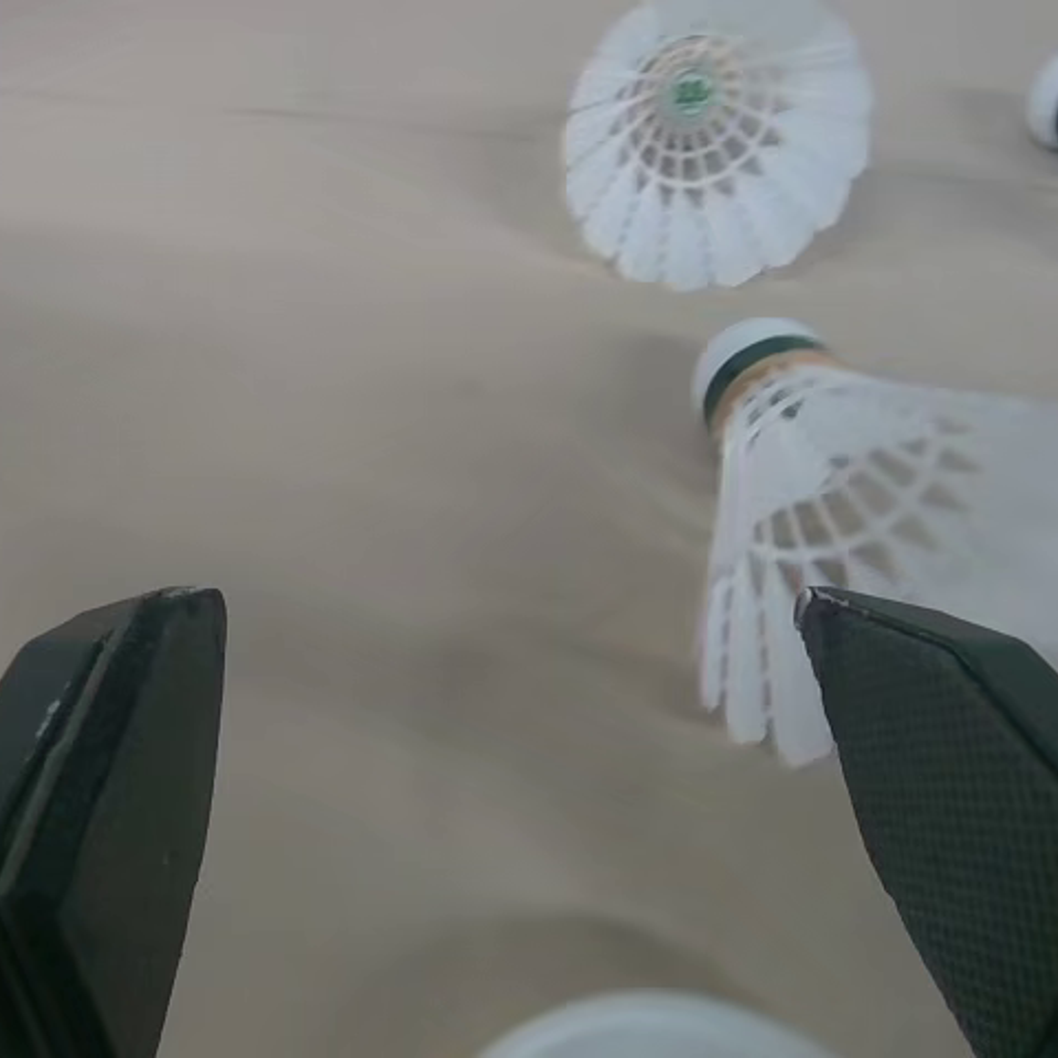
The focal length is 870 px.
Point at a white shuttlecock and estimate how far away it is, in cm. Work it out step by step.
Pixel: (717, 142)
Opposite edges: (565, 145), (867, 145)
Size in pixels = 867 - 565 = 302 px
Physical size ~ 7.3 cm
Distance from the camera = focal length * physical size / size in pixels = 870 * 7.3 / 302 = 21.0 cm
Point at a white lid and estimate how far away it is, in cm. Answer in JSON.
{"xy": [1050, 87], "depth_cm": 24.0}
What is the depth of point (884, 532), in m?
0.154
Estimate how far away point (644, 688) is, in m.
0.146
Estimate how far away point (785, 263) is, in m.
0.214
